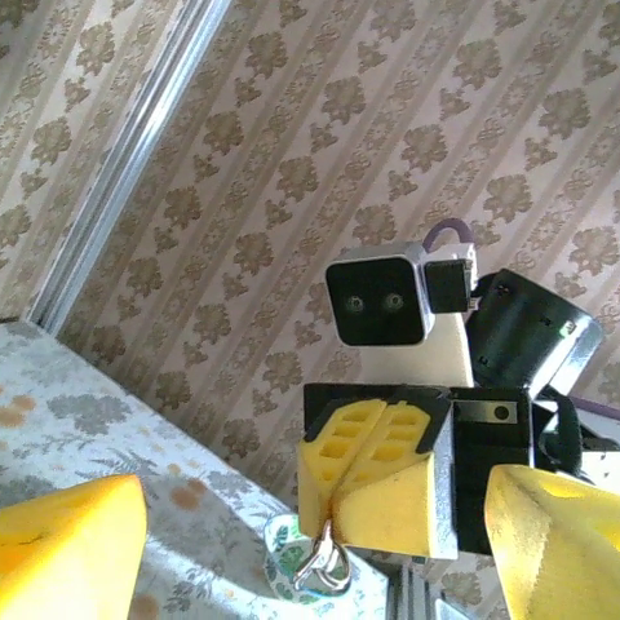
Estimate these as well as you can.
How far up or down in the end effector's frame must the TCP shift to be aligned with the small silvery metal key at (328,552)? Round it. down: 6 cm
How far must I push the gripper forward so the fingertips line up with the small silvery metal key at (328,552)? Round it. around 3 cm
